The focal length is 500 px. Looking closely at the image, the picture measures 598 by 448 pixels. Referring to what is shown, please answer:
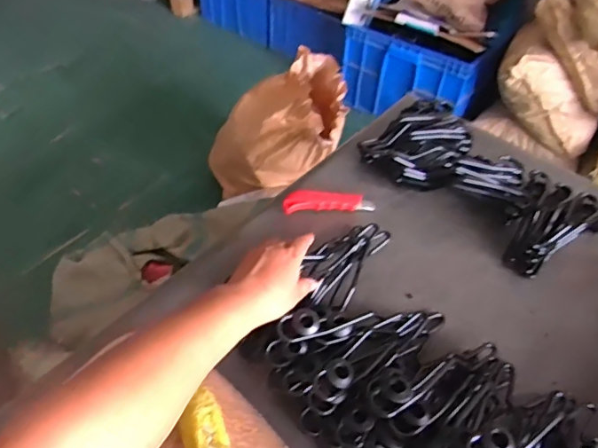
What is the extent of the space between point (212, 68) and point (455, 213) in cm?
193.4

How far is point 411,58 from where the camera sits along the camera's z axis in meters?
1.916

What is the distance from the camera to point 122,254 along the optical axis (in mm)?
1292

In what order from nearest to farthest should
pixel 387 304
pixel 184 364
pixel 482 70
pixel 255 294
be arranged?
1. pixel 184 364
2. pixel 255 294
3. pixel 387 304
4. pixel 482 70

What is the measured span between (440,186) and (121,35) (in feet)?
7.118

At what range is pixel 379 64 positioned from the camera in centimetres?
200.9

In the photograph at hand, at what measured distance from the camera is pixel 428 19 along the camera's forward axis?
5.756 feet

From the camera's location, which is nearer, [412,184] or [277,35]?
[412,184]

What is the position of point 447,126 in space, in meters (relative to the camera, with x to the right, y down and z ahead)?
(0.274, -0.180, 0.925)

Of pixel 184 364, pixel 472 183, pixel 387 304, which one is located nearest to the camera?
pixel 184 364

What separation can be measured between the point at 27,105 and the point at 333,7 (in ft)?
4.614

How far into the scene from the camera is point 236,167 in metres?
1.654

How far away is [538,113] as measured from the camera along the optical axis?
1.756 meters

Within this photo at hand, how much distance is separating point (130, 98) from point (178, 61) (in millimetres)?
311

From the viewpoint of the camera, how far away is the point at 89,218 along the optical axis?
1.786m

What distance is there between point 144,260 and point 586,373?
39.32 inches

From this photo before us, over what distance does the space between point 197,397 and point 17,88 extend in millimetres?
2224

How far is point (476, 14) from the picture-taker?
191.8cm

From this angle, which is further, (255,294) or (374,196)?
(374,196)

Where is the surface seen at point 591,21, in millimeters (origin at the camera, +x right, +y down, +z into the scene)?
(873, -604, 1494)

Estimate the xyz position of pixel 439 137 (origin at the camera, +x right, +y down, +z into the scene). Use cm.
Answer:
(25.0, -15.5, 89.3)

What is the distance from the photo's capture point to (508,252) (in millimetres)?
788
